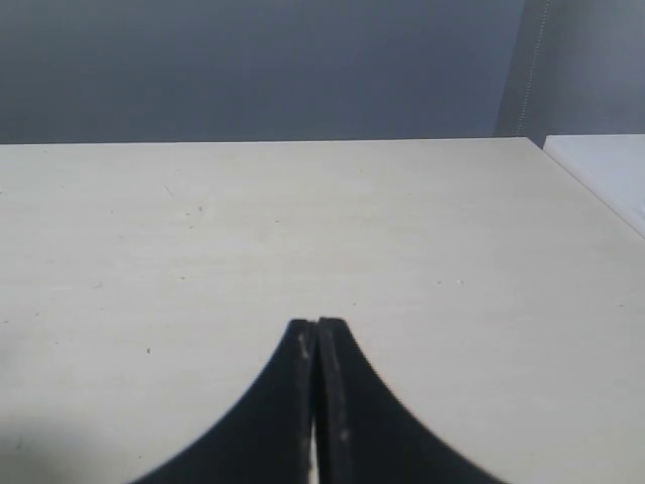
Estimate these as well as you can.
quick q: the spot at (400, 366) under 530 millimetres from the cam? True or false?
true
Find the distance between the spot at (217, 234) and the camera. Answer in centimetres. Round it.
Estimated at 49 centimetres.
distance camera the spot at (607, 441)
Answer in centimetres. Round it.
31 centimetres.
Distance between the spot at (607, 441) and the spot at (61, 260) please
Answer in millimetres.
About 439 millimetres, straight-line.
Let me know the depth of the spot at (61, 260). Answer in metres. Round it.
0.44 metres from the camera.
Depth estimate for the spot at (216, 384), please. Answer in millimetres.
Roughly 333 millimetres.
